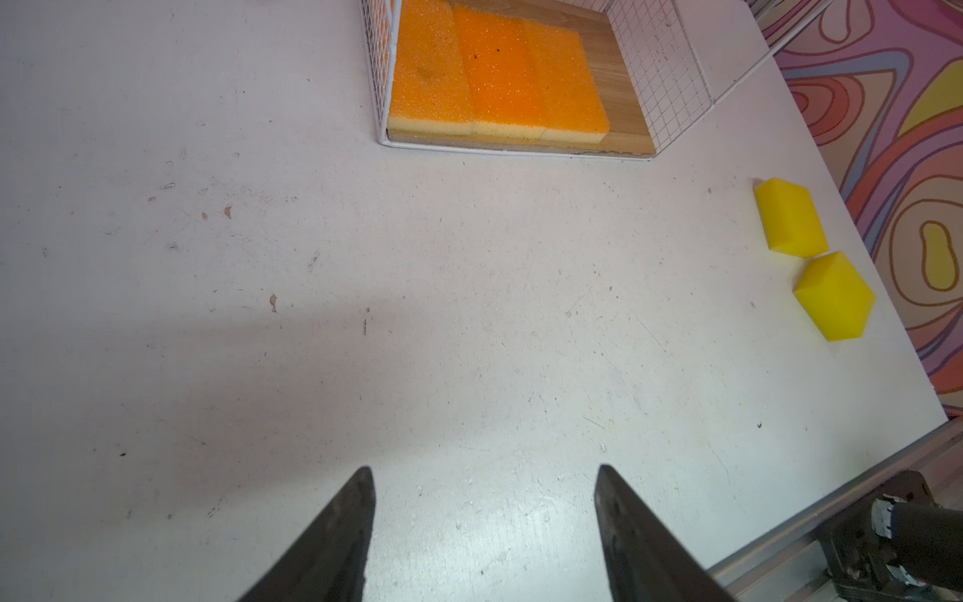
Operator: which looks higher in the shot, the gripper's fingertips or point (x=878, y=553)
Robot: the gripper's fingertips
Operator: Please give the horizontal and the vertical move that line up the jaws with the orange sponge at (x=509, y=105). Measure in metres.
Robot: right: 0.026 metres and up: 0.094 metres
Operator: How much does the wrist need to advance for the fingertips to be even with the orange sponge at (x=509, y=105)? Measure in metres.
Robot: 0.262 metres
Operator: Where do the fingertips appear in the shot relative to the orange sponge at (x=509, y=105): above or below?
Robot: below
